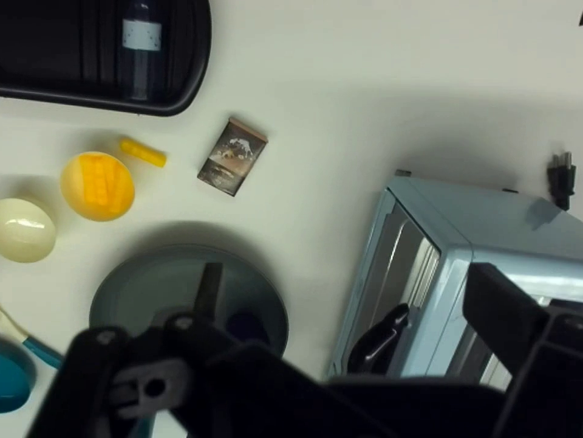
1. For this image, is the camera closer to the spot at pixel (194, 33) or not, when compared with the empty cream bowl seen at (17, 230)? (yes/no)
Yes
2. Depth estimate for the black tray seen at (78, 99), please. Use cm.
43.6
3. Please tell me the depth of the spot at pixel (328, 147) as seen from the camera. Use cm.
51.0
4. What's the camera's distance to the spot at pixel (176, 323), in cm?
11.2
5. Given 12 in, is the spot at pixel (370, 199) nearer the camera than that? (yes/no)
No
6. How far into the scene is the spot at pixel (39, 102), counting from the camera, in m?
0.458
